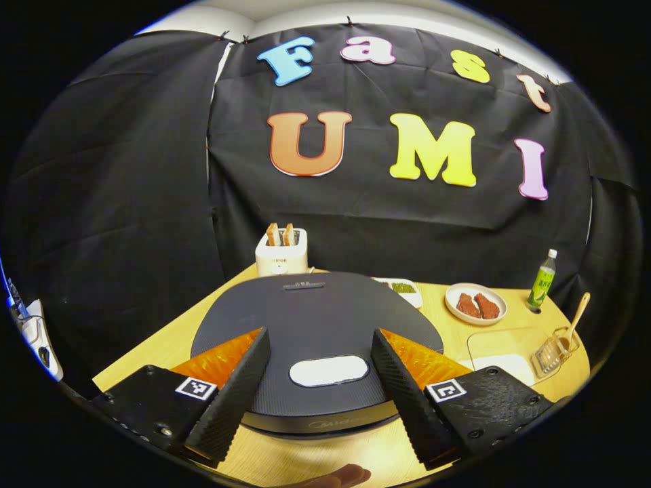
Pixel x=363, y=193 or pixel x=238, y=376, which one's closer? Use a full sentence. Pixel x=238, y=376 and pixel x=363, y=193 differ in depth, and the closer of them is pixel x=238, y=376.
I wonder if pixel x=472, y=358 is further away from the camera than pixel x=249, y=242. nope
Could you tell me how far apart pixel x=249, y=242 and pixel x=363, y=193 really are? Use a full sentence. The distance separating pixel x=249, y=242 and pixel x=363, y=193 is roughly 50.7 cm.
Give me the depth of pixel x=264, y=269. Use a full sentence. Seen from the camera, pixel x=264, y=269 lies at a depth of 47.1 cm.
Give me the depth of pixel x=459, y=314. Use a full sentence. Pixel x=459, y=314 appears at a camera distance of 44.0 cm.
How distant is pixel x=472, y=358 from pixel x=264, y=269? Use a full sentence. Measured in 3D, the distance from pixel x=264, y=269 to pixel x=472, y=358 is 51.3 cm.
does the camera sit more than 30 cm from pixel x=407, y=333 nope
